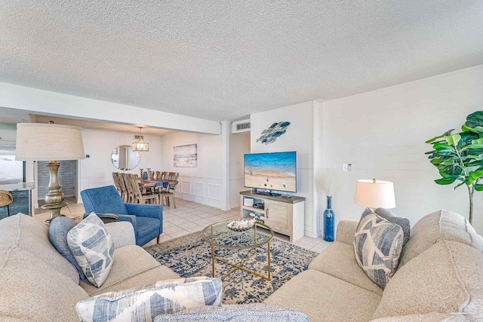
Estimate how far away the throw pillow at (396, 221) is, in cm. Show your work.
Opposite edges: (377, 208), (406, 243)
Actual size: about 36.5 cm
Size in the image = sqrt((406 - 377)^2 + (243 - 208)^2) = 45 px
Focal length: about 200 px
Distance = focal length * actual size / size in the image = 200 * 36.5 / 45 = 162.2 cm
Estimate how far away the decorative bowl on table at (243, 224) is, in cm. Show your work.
Opposite edges: (226, 225), (254, 224)
Actual size: about 36.7 cm
Size in the image = sqrt((254 - 226)^2 + (225 - 224)^2) = 28 px
Distance = focal length * actual size / size in the image = 200 * 36.7 / 28 = 262.1 cm
